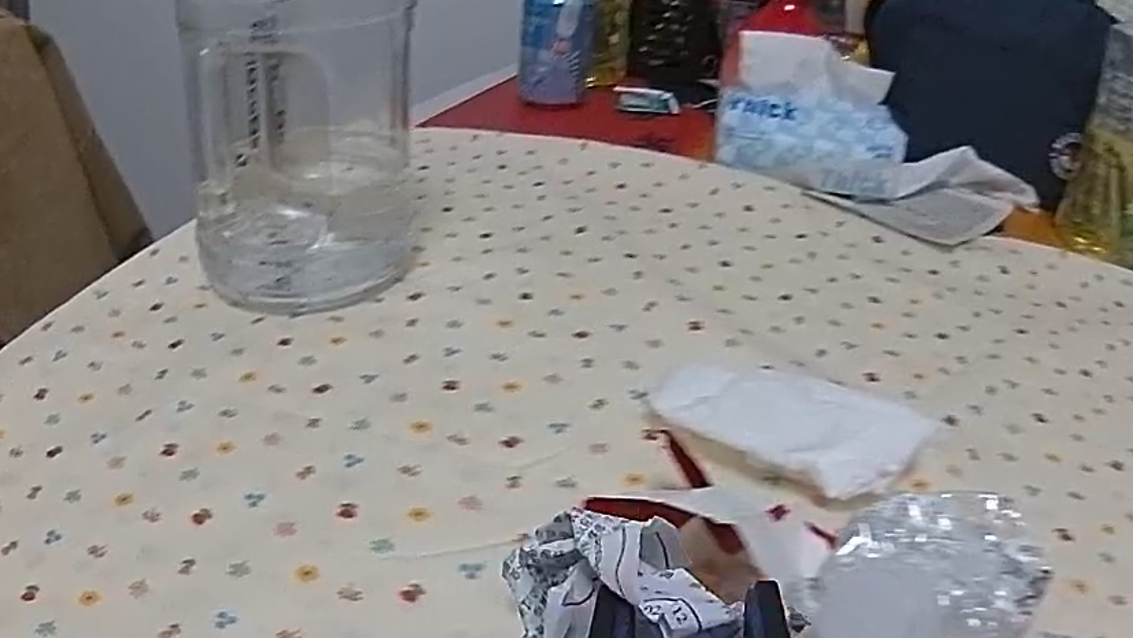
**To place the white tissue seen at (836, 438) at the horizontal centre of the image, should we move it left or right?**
left

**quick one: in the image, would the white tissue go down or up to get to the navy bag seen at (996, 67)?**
up

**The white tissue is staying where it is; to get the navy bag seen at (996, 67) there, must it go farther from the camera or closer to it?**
closer

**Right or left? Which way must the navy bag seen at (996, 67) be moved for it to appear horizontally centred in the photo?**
left

